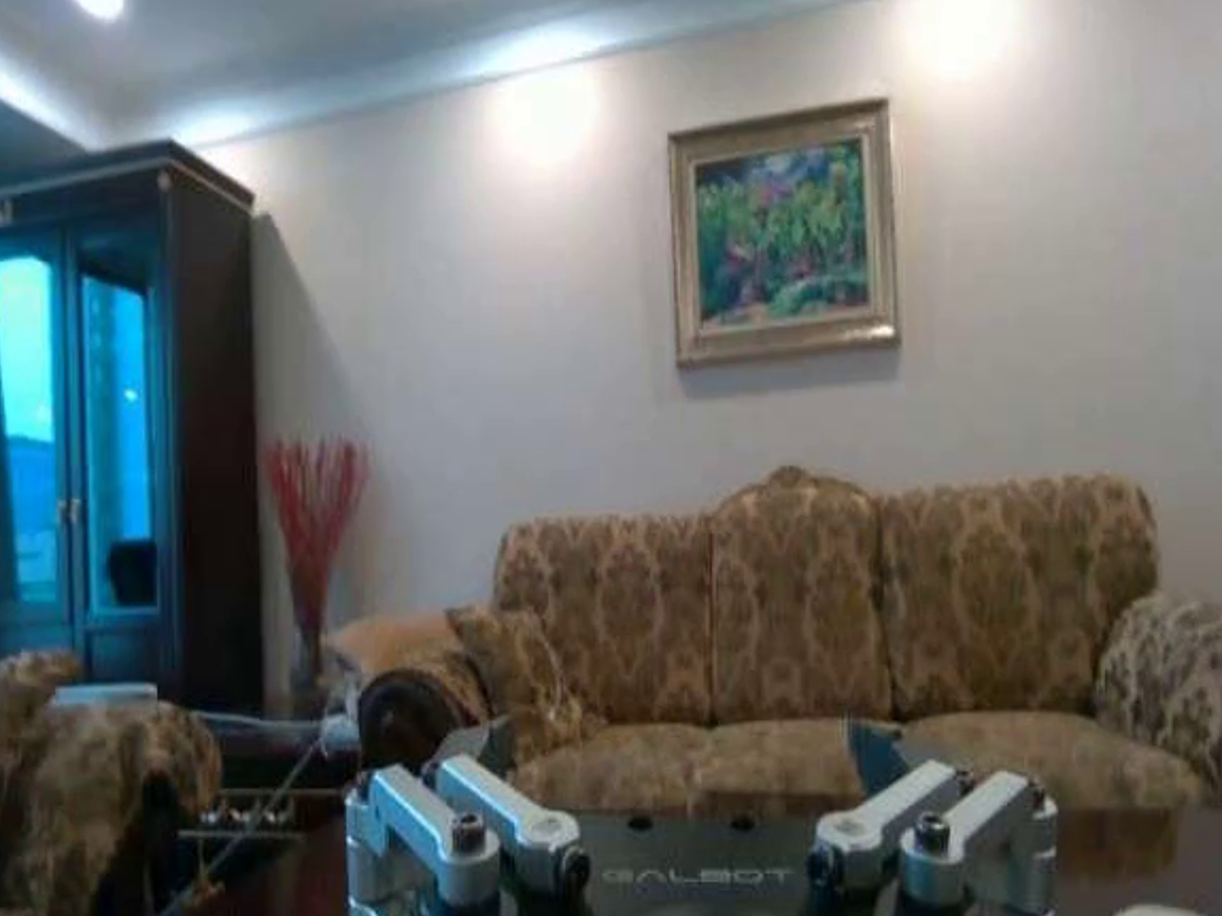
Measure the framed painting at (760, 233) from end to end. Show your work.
Physical span ≈ 76.0 cm
Opposite edges: (673, 237), (892, 227)
Span in pixels = sqrt((892 - 673)^2 + (237 - 227)^2) = 219 px
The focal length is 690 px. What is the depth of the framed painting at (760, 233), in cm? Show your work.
Distance from the camera = focal length * physical span / span in pixels = 690 * 76.0 / 219 = 239.5 cm
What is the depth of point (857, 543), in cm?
212.8
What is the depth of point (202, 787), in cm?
143.7
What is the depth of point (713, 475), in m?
2.50
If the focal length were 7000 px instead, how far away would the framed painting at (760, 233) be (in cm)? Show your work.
Distance from the camera = focal length * physical span / span in pixels = 7000 * 76.0 / 219 = 2429.2 cm
